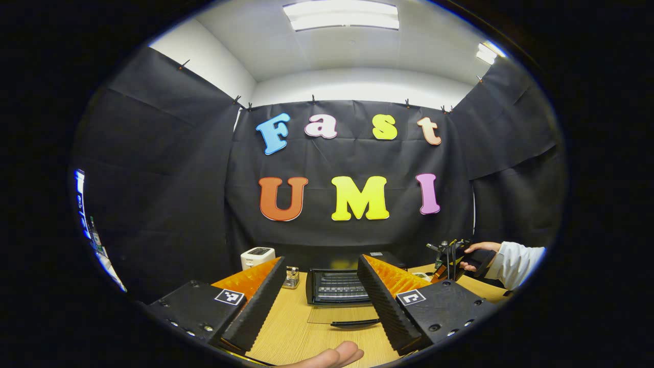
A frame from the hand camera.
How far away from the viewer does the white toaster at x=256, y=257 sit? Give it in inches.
About 23.3 inches
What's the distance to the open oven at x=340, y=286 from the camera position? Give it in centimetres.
About 54.2 centimetres
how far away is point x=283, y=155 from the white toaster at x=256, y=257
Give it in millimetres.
About 727 millimetres
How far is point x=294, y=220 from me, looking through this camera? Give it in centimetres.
About 91.3 centimetres
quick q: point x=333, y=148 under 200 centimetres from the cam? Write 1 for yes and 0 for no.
1
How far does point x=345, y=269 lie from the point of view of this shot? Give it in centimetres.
About 44.4 centimetres
